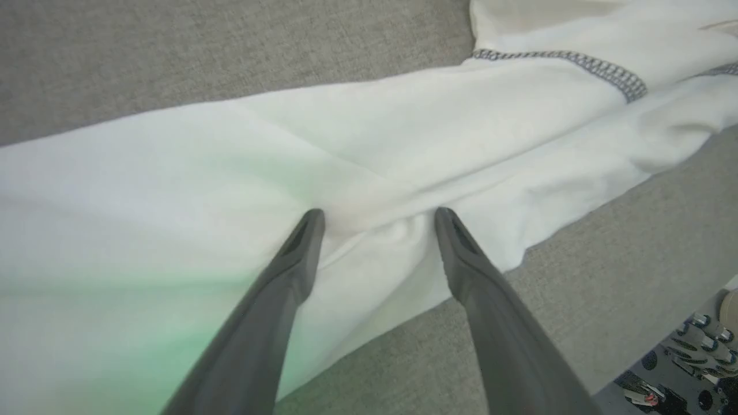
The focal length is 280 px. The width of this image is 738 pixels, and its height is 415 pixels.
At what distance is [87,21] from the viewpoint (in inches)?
3.84
